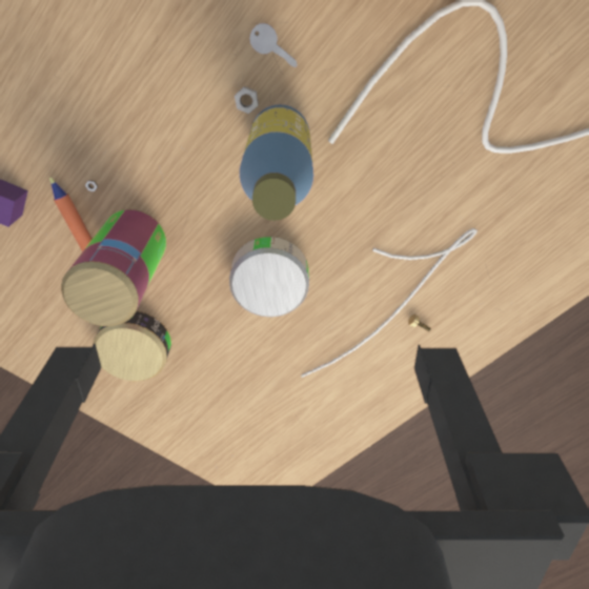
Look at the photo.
The marker at (70, 216) lies at roughly 51.1 cm from the camera.
The key at (268, 42) lies at a distance from pixel (401, 1) of about 11.6 cm.
The range from the camera to pixel (69, 56) is 44.6 cm.
From the viewpoint of this photo, the key at (268, 42) is 43.7 cm away.
The photo places pixel (423, 450) at a depth of 160.8 cm.
Looking at the bottle at (277, 162) and pixel (500, 202), the camera sits closer to the bottle at (277, 162).
